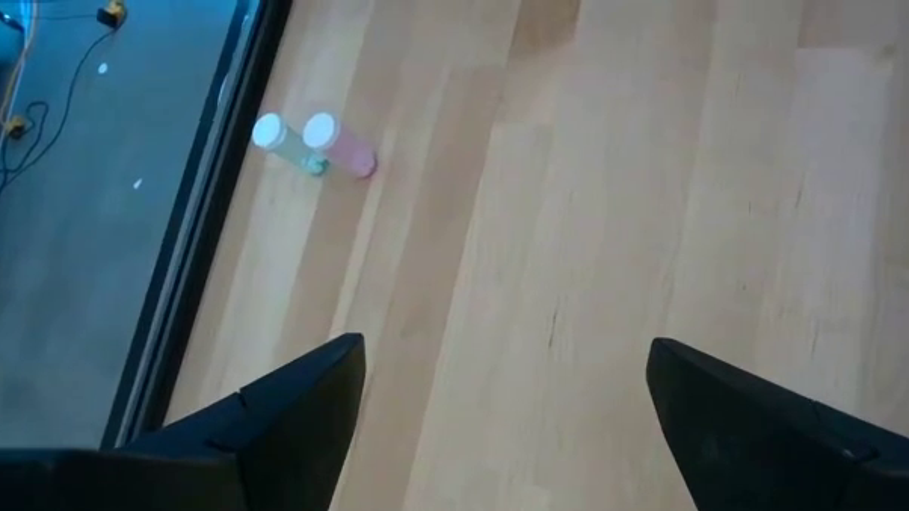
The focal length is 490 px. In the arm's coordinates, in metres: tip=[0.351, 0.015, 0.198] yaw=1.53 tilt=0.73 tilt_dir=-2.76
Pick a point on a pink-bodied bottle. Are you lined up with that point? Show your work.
Pink-bodied bottle: pixel (329, 138)
Where the gripper would land if lowered vertically: (601, 406)
Error right in the image ≈ -0.161 m
Error up in the image ≈ 0.181 m
Image right, in the arm's axes = (cos(yaw), sin(yaw)) = (cos(1.53), sin(1.53)) = (0.041, 0.999)
Image up, in the arm's axes = (-sin(yaw), cos(yaw)) = (-0.999, 0.041)
Move = error right × image right + error up × image up = -0.161 × (0.041, 0.999) + 0.181 × (-0.999, 0.041) = (-0.187, -0.153) m
New position = tip + move = (0.351, 0.015) + (-0.187, -0.153) = (0.164, -0.138) m
Length of the move = √((-0.187)² + (-0.153)²) = 0.242 m
Lined up (within 0.02 m)? 0.242 ≥ 0.02, so no
